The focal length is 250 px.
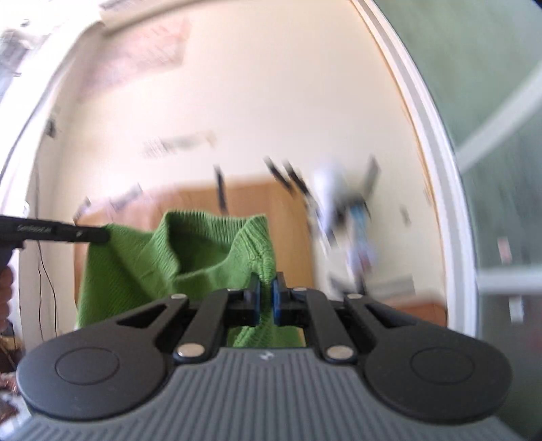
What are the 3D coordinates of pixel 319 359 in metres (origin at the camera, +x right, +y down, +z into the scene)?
(0.013, 0.034, 0.054)

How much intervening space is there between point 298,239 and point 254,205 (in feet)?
0.538

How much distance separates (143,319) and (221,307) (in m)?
0.027

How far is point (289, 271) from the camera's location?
68.2 cm

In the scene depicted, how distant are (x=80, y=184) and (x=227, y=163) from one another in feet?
2.096

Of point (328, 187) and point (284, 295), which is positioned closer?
point (284, 295)

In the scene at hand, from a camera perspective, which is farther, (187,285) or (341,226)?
(341,226)

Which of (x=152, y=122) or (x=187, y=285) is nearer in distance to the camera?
(x=187, y=285)

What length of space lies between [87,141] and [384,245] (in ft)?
3.996

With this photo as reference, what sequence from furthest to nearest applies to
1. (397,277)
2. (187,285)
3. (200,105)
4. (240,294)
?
(200,105) → (397,277) → (187,285) → (240,294)

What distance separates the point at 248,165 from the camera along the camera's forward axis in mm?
791

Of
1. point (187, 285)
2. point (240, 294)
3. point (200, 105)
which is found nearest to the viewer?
point (240, 294)

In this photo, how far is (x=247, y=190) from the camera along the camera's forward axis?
0.762m

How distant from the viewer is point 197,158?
809 millimetres

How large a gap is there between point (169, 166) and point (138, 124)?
269 mm

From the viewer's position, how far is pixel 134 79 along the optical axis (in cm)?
91.2

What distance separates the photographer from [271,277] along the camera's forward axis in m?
0.124

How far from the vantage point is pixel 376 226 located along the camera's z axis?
69.0 cm

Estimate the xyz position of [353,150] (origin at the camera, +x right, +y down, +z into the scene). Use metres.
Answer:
(0.285, -0.237, 0.782)

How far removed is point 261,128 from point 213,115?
18.6 cm

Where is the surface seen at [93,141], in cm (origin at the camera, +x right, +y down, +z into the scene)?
(-75.3, -34.6, 86.2)

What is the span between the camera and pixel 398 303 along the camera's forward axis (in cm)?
59.9

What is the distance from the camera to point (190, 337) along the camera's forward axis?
6.1 centimetres
